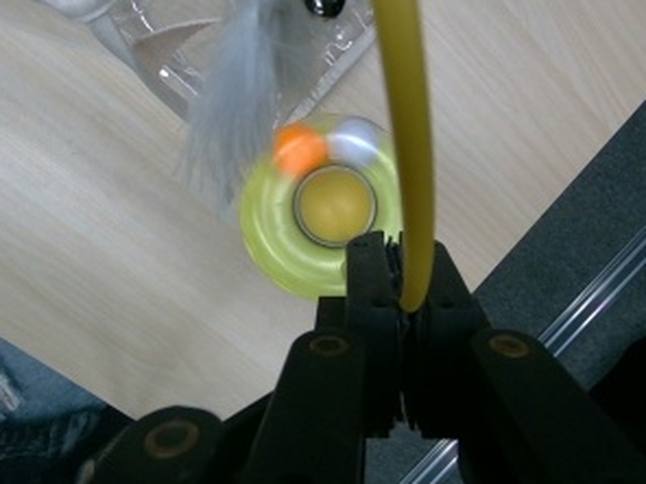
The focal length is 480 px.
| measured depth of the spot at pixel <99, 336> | 40 centimetres. |
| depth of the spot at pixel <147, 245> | 39 centimetres. |
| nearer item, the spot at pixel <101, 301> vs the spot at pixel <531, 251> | The spot at pixel <101, 301>. |
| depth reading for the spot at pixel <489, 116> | 40 centimetres. |
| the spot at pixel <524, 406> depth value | 6 centimetres. |
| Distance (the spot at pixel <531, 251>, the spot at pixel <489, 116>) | 83 centimetres. |
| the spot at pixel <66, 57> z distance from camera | 36 centimetres. |
